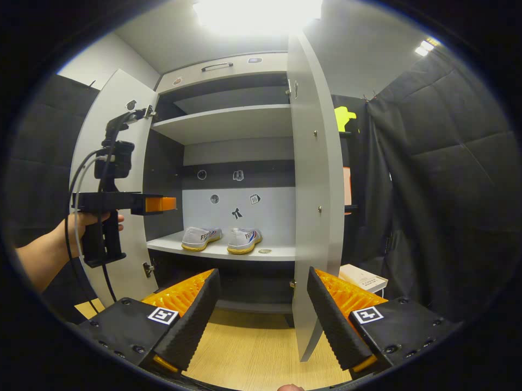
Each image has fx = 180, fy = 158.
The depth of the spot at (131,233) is 15.7 in.
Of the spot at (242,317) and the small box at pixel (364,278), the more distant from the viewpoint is the small box at pixel (364,278).
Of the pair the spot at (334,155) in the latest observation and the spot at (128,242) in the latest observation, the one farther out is the spot at (128,242) in the latest observation.
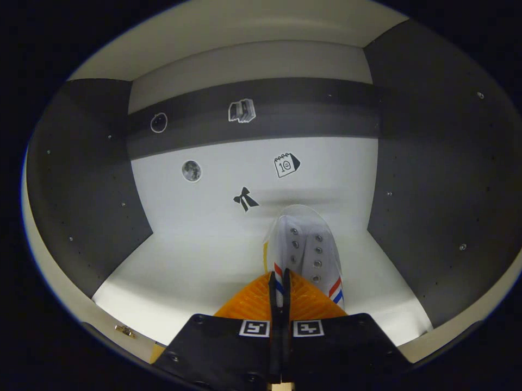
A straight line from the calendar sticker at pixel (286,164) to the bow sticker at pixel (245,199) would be 4.0 in long.
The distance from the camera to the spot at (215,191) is 12.2 in.
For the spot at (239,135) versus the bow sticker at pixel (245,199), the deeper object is the bow sticker at pixel (245,199).
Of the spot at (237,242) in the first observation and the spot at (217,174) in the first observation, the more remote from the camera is the spot at (217,174) in the first observation.
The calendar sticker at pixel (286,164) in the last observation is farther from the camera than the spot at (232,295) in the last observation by 2.9 in.
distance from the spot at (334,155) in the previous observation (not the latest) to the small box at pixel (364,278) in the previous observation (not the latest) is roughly 26.9 in
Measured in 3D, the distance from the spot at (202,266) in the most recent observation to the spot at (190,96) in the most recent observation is 13.5 in.
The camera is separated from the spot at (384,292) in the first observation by 28.5 in.
